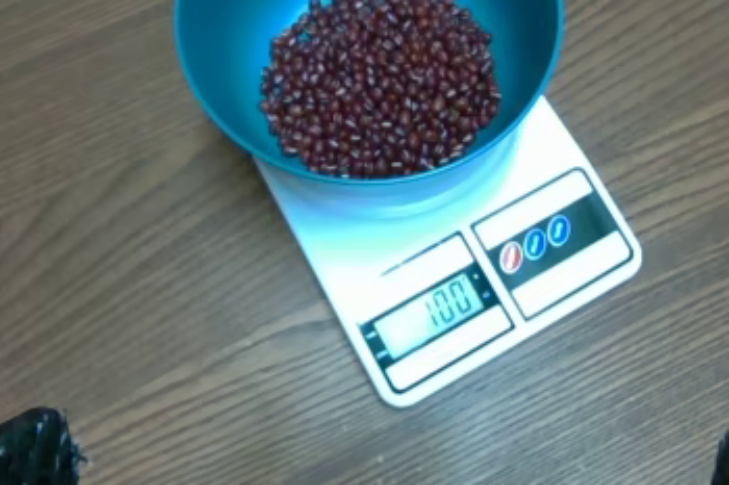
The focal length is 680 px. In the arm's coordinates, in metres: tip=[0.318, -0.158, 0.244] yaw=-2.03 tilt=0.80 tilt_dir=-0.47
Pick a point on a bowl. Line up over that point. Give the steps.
Bowl: at (236, 3)
Spot straight below the gripper: (397, 452)
Gap right in the image ≈ -0.080 m
Gap up in the image ≈ 0.206 m
Image right, in the arm's axes = (cos(yaw), sin(yaw)) = (cos(-2.03), sin(-2.03)) = (-0.443, -0.896)
Image up, in the arm's axes = (-sin(yaw), cos(yaw)) = (0.896, -0.443)
Move = gap right * image right + gap up * image up = -0.080 * (-0.443, -0.896) + 0.206 * (0.896, -0.443) = (0.220, -0.020) m
Goal = tip + move = (0.318, -0.158) + (0.220, -0.020) = (0.538, -0.178) m
Distance to move = sqrt(0.220^2 + (-0.020)^2) = 0.221 m
Lined up before the move (within 0.02 m)? 0.221 >= 0.02, so no
